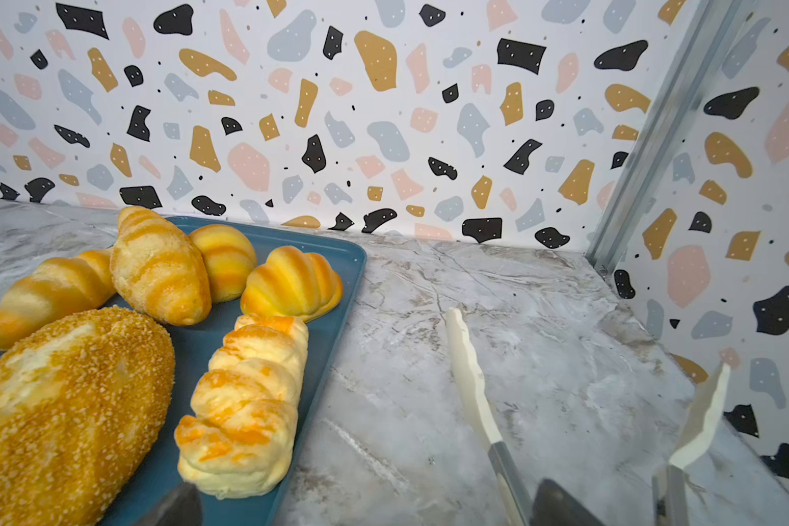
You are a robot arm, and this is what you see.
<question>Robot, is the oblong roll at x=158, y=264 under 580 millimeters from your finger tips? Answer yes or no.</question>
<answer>yes</answer>
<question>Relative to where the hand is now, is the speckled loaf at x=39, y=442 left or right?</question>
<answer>left</answer>
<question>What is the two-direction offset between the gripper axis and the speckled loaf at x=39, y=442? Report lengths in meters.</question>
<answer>0.141 meters left, 0.030 meters down</answer>
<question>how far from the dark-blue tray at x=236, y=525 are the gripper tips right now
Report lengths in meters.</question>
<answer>roughly 0.120 meters</answer>
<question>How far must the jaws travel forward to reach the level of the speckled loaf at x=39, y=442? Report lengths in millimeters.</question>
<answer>roughly 47 millimeters</answer>
